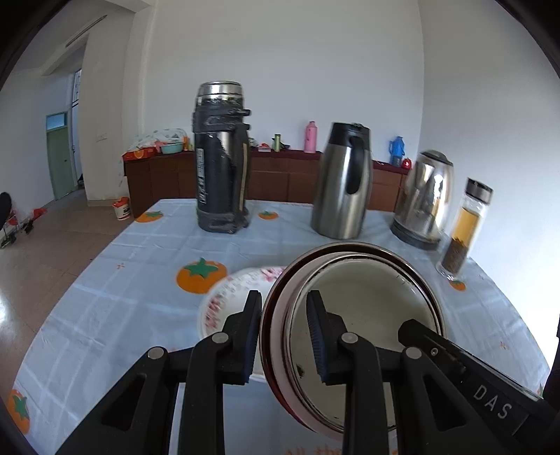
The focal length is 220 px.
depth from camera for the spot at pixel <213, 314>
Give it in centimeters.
Depth: 22.9 centimeters.
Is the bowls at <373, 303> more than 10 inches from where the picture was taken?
nope
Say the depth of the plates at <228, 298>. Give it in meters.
The depth is 0.261 meters.
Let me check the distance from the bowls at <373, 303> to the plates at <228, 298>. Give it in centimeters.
I get 18.3 centimeters.
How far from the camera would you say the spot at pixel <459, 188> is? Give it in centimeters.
148.1 centimeters from the camera.
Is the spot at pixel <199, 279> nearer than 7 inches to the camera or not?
nope
